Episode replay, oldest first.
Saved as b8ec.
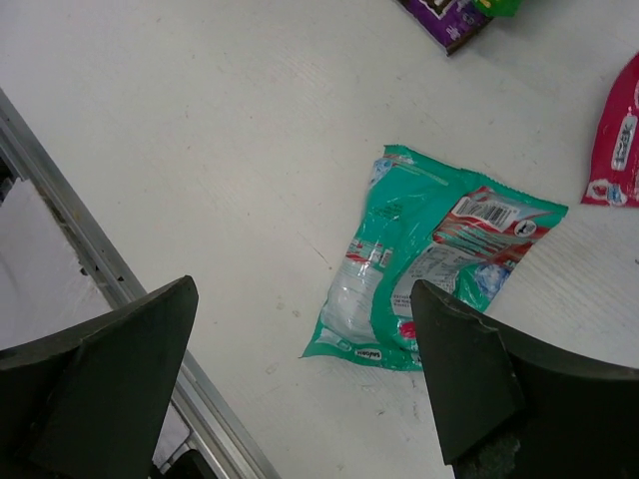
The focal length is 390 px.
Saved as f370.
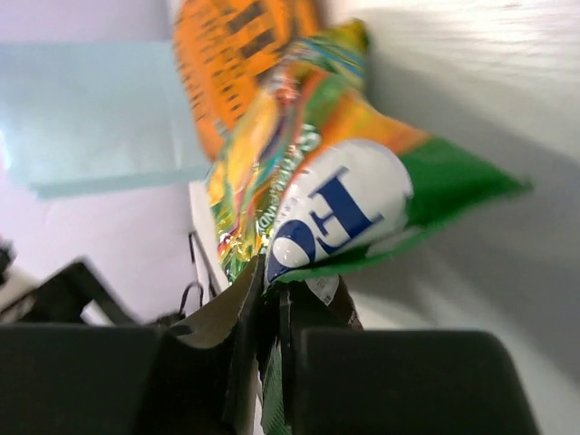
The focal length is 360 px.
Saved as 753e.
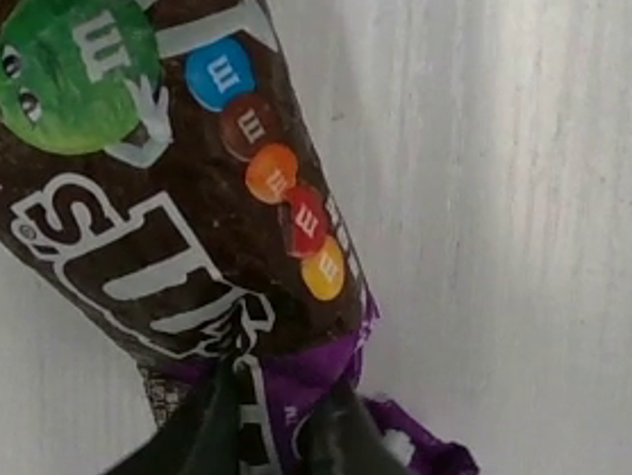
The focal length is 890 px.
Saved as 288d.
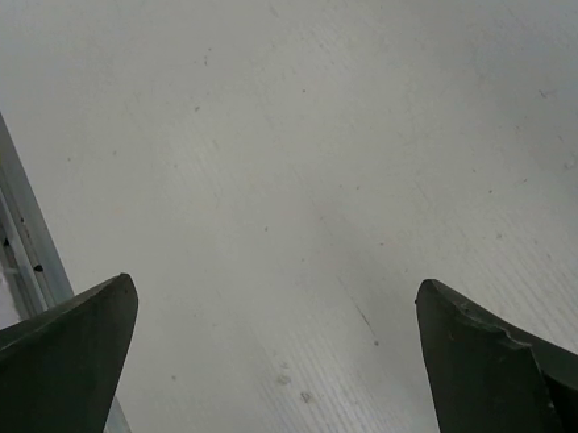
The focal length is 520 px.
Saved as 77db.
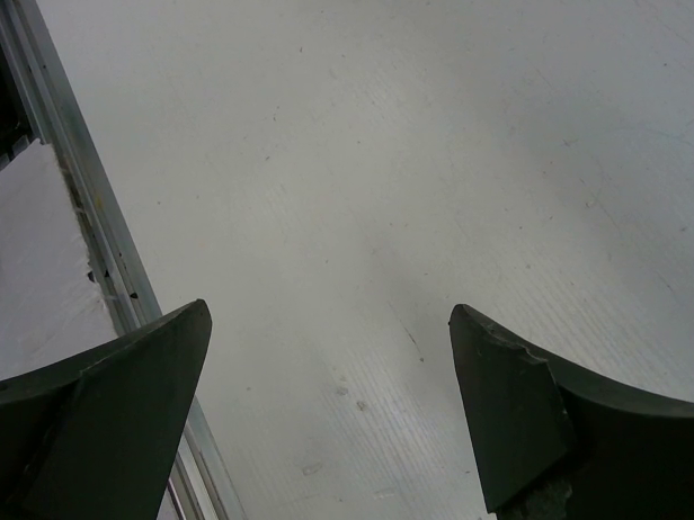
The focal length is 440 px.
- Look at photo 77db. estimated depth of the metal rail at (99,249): 38 cm
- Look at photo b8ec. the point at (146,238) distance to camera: 39 cm
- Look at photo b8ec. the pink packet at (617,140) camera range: 23 cm
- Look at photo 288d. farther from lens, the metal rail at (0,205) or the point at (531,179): The metal rail at (0,205)
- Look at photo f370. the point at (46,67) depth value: 48 cm
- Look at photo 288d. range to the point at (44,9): 41 cm
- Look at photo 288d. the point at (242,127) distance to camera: 32 cm
